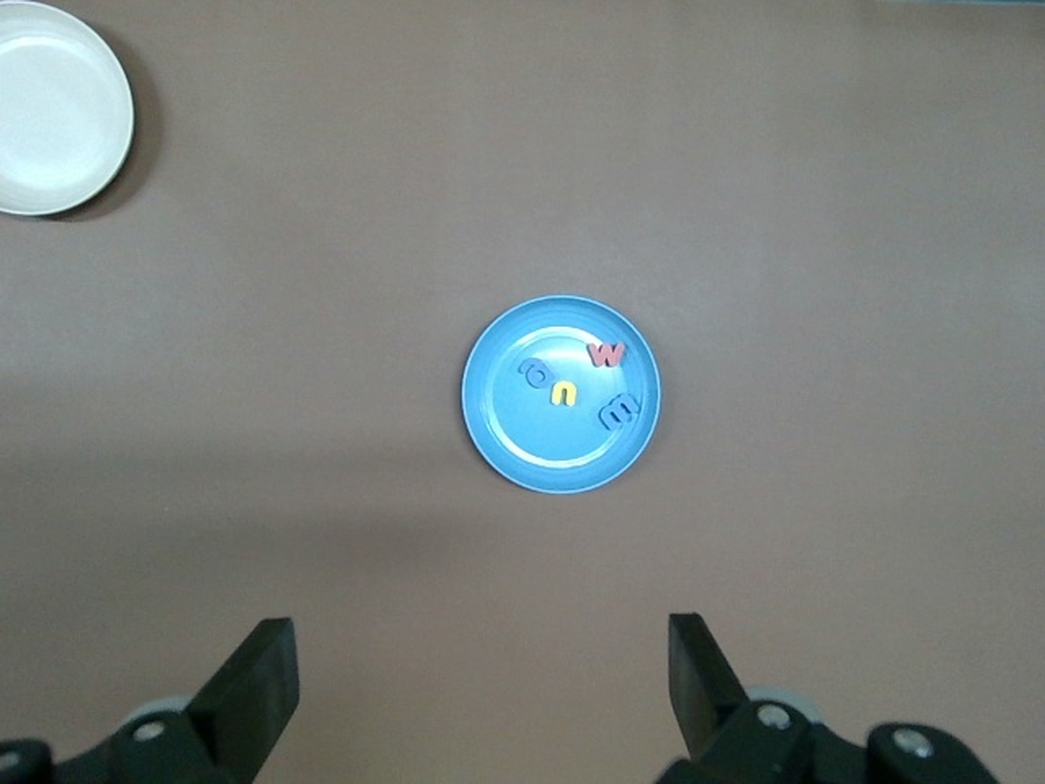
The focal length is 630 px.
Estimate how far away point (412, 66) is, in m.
0.63
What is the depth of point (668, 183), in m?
0.65
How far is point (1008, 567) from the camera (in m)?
0.68
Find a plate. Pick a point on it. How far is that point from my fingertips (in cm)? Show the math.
Where the fingertips would meet: pixel (484, 624), depth ≈ 16.4 cm
Plate: pixel (560, 387), depth ≈ 64.8 cm
Ahead = object depth - fingertip depth = 64.8 - 16.4 = 48.4 cm
Right of the fingertips ≈ 4.6 cm
Down from the fingertips ≈ -6.7 cm
Distance = √(ahead² + right² + down²) = √(48.4² + 4.6² + (-6.7)²) = 49.1 cm
